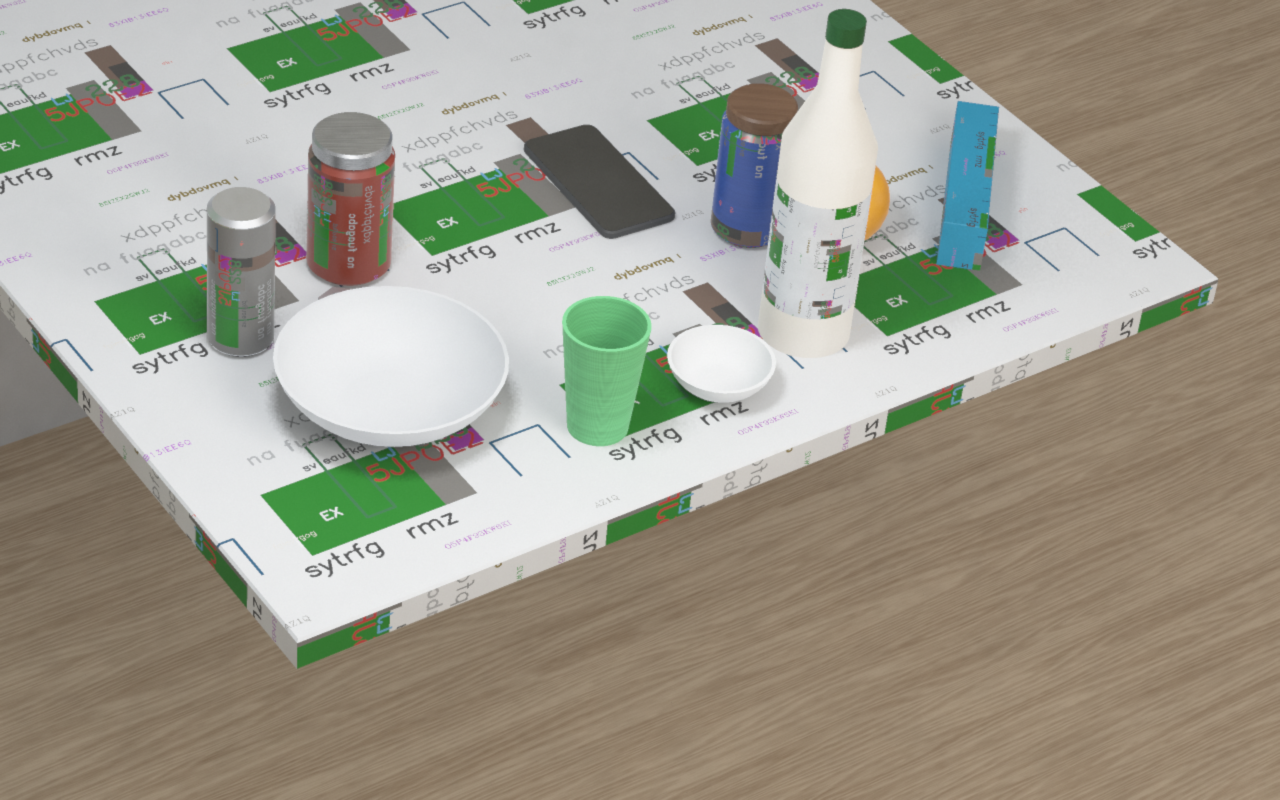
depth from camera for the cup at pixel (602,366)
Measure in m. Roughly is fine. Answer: 2.5
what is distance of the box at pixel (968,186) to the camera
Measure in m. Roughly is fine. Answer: 2.8
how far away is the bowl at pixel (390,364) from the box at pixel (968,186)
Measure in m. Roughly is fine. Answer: 0.5
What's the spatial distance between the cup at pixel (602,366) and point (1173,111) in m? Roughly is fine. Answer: 1.9
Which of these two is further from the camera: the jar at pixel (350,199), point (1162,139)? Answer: point (1162,139)
